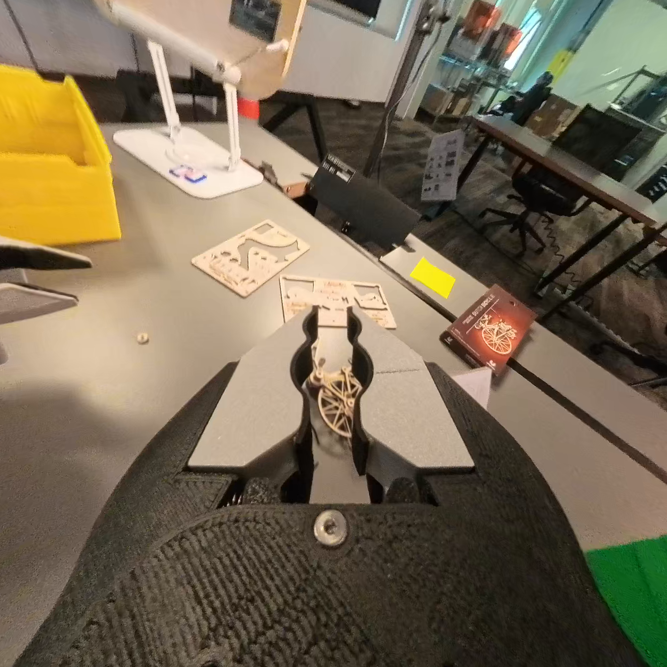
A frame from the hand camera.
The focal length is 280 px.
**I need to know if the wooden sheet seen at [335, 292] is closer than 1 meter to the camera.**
yep

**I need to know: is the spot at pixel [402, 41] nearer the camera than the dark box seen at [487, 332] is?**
nope

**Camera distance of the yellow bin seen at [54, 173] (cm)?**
About 27.0 centimeters from the camera.

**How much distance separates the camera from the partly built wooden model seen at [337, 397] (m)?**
Roughly 0.298 meters from the viewpoint.

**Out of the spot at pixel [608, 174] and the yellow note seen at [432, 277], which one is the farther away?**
The spot at pixel [608, 174] lies farther out.

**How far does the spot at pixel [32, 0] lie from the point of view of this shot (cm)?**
It's about 161.4 centimeters away.

